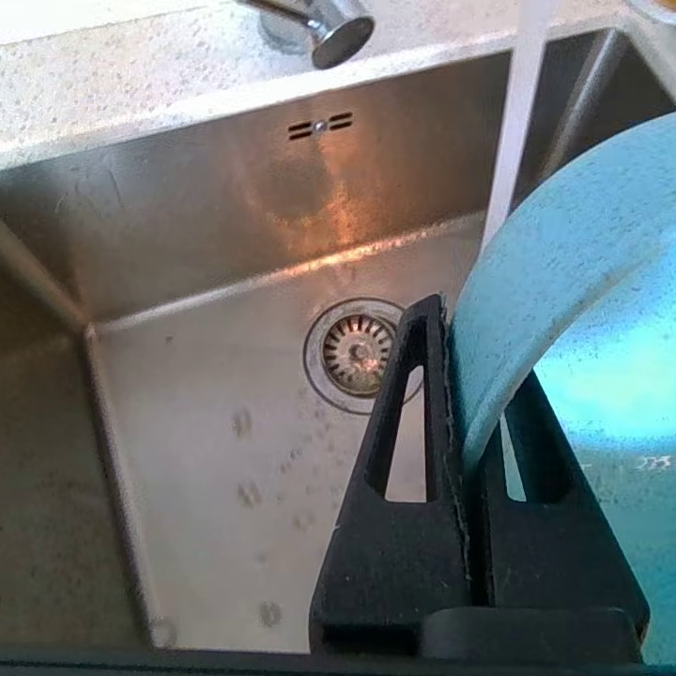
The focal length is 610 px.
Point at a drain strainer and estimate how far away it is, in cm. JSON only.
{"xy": [348, 341], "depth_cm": 59.8}
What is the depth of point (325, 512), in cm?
52.8
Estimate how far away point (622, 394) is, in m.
0.174
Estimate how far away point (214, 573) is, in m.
0.503
